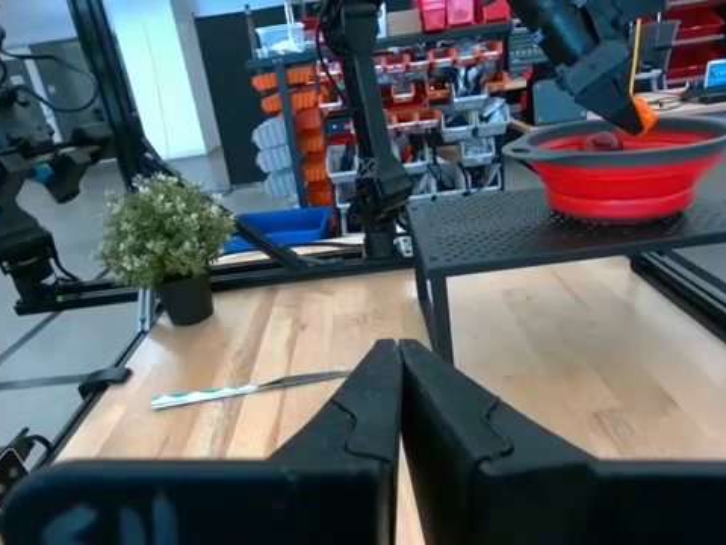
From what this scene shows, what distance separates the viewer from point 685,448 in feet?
1.333

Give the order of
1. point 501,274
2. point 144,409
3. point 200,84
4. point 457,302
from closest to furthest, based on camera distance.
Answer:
1. point 144,409
2. point 457,302
3. point 501,274
4. point 200,84

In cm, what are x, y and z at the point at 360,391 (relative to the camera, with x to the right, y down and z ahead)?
(0.0, 1.9, 7.7)

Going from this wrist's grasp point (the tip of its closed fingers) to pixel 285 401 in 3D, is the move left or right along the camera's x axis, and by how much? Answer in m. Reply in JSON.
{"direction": "left", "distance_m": 0.091}

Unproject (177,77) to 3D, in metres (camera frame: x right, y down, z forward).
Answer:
(-1.841, -1.926, 4.755)

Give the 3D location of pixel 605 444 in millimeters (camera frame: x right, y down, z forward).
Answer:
(207, 147, 420)

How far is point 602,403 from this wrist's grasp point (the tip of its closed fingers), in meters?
0.432

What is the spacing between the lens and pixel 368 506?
0.035m

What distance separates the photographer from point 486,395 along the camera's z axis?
7.7cm

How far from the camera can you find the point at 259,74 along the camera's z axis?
2668 millimetres

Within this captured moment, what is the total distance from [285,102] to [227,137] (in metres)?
2.104

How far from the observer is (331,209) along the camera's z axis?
8.781 ft

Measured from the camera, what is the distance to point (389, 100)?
234.7cm

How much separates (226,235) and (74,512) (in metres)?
0.685

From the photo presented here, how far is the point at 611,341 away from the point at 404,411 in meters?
0.544

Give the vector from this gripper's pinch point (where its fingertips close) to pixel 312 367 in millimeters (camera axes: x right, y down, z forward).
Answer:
(-68, 93, 469)

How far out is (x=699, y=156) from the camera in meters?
0.441

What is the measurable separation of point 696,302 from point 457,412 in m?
0.641

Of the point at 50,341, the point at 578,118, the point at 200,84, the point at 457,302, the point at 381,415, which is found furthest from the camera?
the point at 200,84

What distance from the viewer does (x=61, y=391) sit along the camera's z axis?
213.3 centimetres

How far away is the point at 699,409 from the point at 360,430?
49.6 cm

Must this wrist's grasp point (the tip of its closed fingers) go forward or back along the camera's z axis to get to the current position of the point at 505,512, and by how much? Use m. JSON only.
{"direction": "back", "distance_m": 0.059}

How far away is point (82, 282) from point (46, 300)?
64 mm

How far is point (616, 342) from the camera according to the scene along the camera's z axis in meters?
0.552

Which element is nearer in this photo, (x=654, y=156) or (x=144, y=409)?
(x=654, y=156)

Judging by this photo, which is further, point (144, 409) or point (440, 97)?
point (440, 97)

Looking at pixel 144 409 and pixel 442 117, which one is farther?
pixel 442 117
